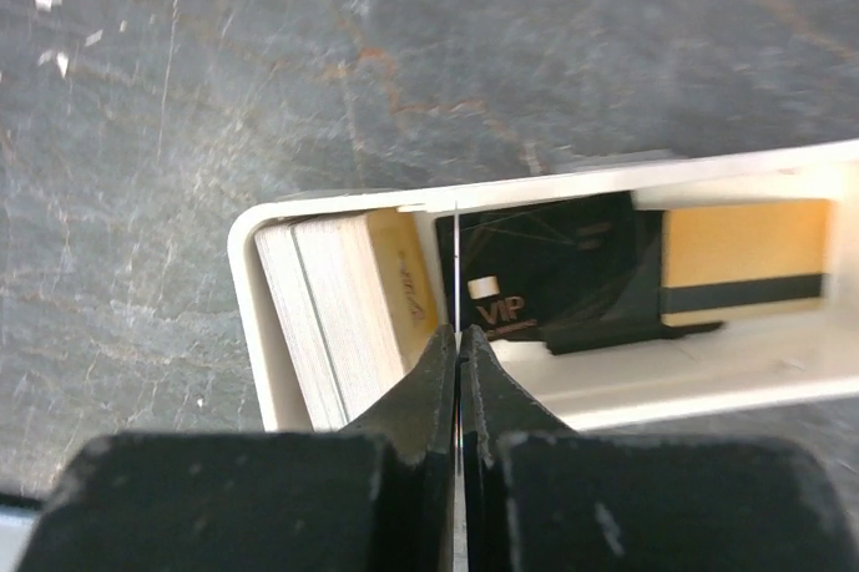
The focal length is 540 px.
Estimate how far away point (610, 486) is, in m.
0.032
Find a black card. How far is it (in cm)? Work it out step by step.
Location: (550, 253)
Edges: (461, 282), (640, 257)
Size in the image = sqrt((640 - 461)^2 + (282 - 257)^2) = 181 px
Actual size: about 8.1 cm
Depth = focal length * actual size / size in the image = 540 * 8.1 / 181 = 24.2 cm
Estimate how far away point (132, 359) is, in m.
0.252
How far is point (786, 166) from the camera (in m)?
0.188
